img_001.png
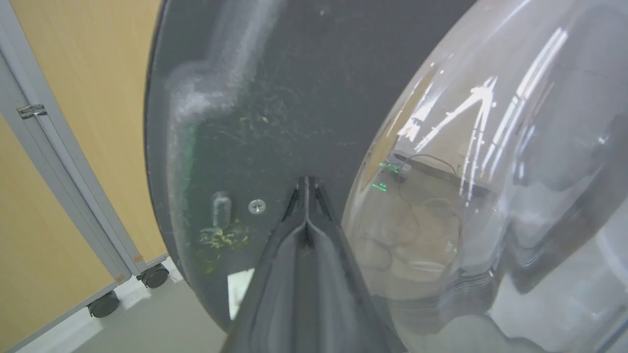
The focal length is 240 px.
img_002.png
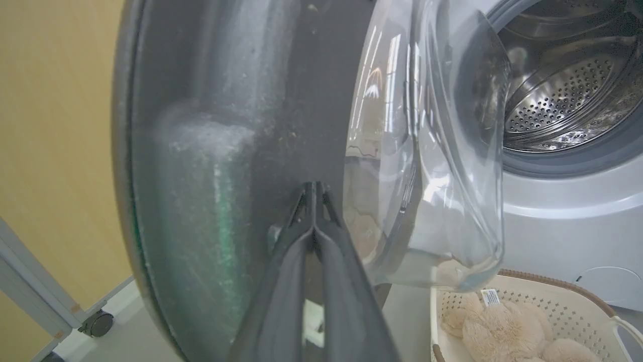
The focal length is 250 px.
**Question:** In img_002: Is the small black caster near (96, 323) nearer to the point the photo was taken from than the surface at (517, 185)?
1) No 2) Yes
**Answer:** 1

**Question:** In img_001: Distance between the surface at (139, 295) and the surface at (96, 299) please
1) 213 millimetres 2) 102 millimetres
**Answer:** 2

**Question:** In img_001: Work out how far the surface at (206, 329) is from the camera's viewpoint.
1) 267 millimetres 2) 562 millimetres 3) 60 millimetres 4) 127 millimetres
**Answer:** 2

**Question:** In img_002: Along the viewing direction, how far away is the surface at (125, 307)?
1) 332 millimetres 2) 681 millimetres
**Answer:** 2

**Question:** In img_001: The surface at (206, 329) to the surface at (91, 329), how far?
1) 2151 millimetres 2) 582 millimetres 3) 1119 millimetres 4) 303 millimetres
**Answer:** 4

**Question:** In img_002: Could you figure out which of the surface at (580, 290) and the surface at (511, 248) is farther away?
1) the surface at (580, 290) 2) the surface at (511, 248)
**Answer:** 2

